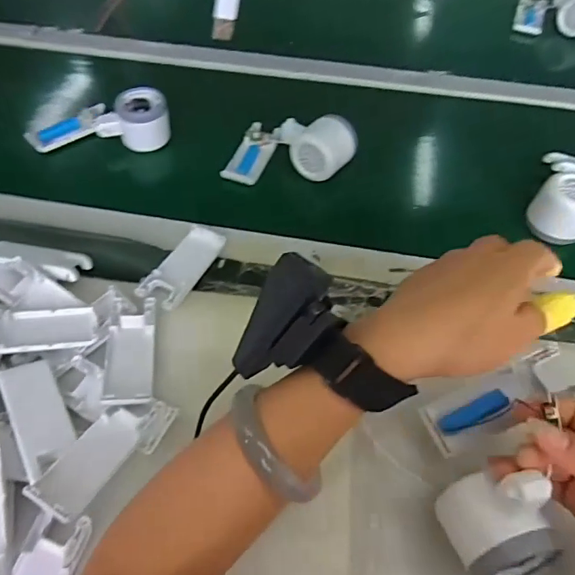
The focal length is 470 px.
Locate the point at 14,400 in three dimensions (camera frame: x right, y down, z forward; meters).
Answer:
(-0.205, 0.085, 0.338)

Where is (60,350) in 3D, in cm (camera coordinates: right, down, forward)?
(-19.6, 5.4, 39.1)

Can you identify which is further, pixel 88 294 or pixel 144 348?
pixel 88 294

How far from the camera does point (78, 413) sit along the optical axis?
0.356 meters

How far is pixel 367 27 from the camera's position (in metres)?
0.908

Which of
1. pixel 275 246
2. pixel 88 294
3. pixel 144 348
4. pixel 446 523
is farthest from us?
pixel 275 246

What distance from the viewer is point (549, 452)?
29.2cm

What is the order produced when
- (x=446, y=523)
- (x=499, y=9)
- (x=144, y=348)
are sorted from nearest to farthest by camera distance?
(x=446, y=523) < (x=144, y=348) < (x=499, y=9)

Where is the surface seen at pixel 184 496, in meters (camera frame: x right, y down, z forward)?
(-0.063, 0.127, 0.281)

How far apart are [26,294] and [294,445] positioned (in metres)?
0.276

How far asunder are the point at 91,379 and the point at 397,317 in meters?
0.253

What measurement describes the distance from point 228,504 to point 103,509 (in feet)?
0.322

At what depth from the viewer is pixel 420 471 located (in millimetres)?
371

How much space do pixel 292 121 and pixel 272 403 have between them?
0.376 m

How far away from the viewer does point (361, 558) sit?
33.1 centimetres

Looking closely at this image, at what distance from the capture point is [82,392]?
1.209 ft

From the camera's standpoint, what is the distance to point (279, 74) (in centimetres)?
70.4

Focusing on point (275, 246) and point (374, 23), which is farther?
point (374, 23)

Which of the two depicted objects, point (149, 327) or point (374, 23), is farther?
point (374, 23)

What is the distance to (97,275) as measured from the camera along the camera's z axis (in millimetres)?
454

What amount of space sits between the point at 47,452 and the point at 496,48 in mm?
966

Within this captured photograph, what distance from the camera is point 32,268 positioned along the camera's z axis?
40.5 centimetres

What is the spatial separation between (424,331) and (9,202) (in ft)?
1.519
